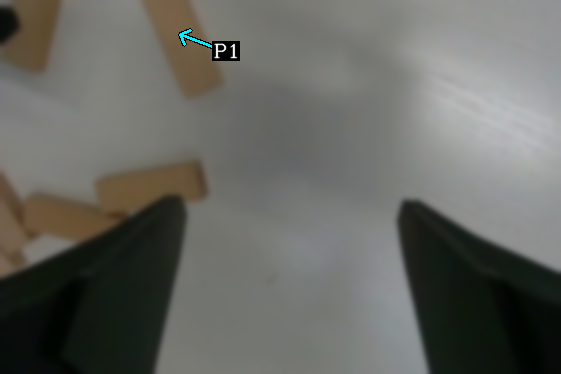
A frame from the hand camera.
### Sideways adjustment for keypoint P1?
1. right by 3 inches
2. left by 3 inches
2.

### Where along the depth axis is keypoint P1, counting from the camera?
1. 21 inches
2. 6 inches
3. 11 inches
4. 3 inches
3.

